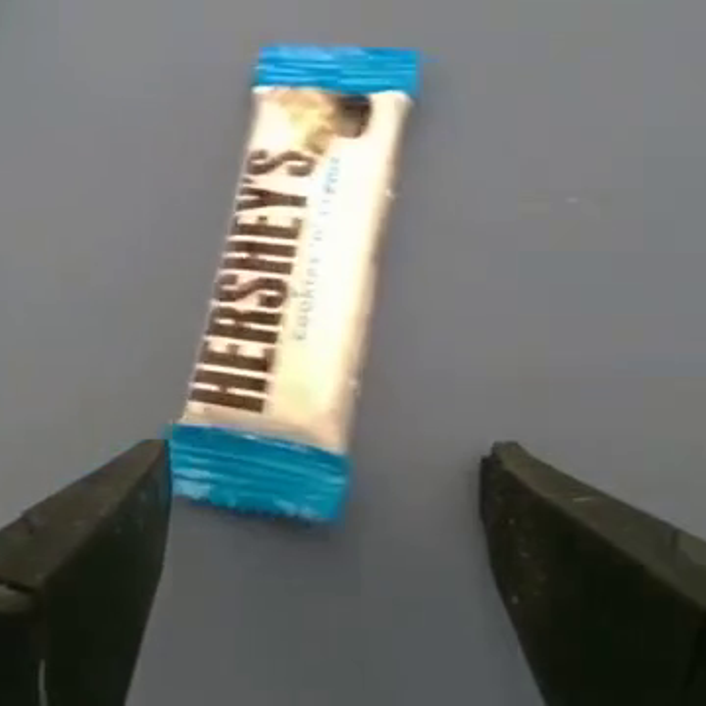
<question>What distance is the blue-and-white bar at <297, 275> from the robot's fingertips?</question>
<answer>Approximately 3.5 centimeters</answer>
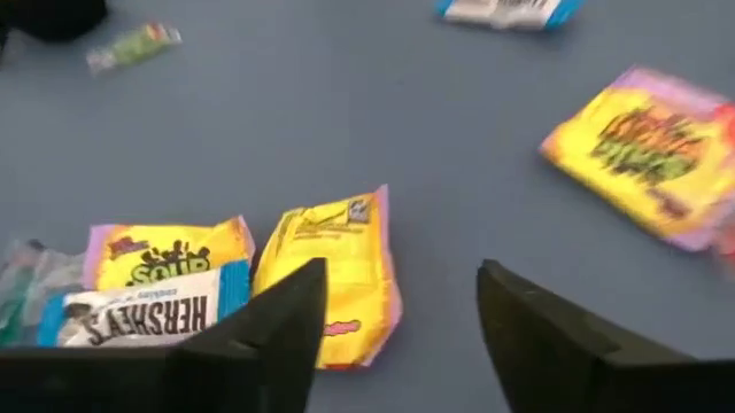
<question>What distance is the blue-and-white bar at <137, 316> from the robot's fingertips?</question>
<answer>Approximately 12.1 centimeters</answer>
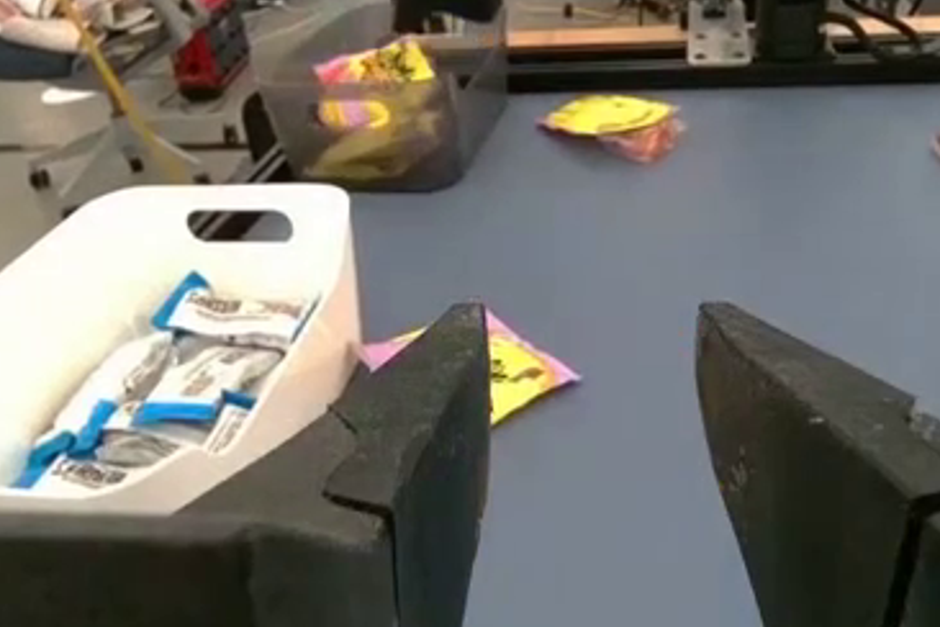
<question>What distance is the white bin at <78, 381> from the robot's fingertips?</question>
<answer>Approximately 35.5 centimeters</answer>
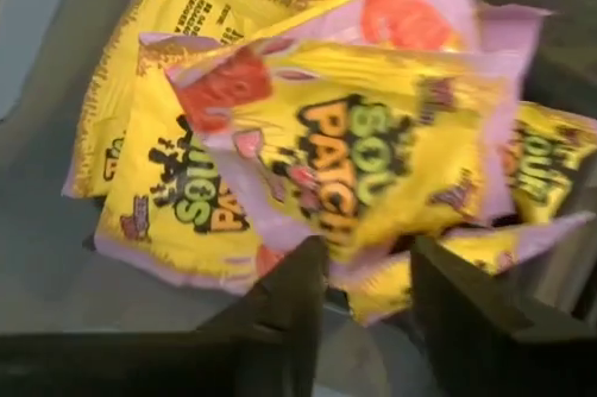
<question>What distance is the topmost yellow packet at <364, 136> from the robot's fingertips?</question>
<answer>Approximately 3.3 centimeters</answer>
